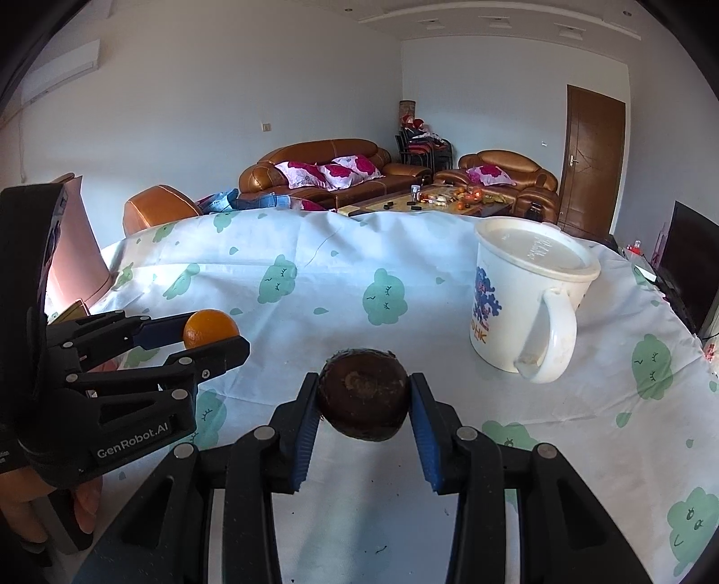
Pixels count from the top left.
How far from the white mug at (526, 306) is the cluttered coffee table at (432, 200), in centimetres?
178.1 centimetres

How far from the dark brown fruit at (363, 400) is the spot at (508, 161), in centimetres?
376.5 centimetres

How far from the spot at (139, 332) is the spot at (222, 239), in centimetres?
23.4 centimetres

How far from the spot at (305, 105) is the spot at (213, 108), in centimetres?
110.7 centimetres

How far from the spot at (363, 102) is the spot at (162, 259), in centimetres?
387.1 centimetres

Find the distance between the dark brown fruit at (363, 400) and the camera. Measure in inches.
4.0 inches

